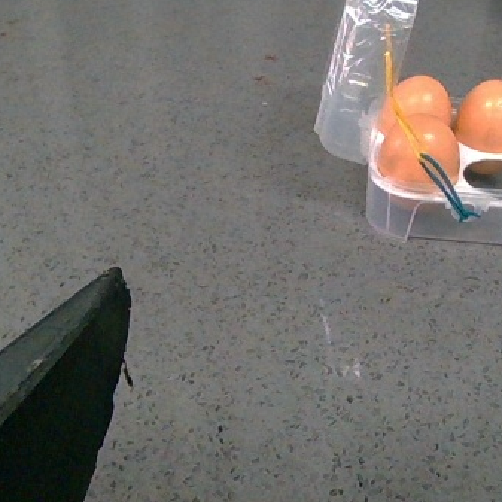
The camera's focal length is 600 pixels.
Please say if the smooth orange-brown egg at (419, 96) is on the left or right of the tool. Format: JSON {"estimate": "right"}
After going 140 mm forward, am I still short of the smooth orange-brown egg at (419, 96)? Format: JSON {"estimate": true}
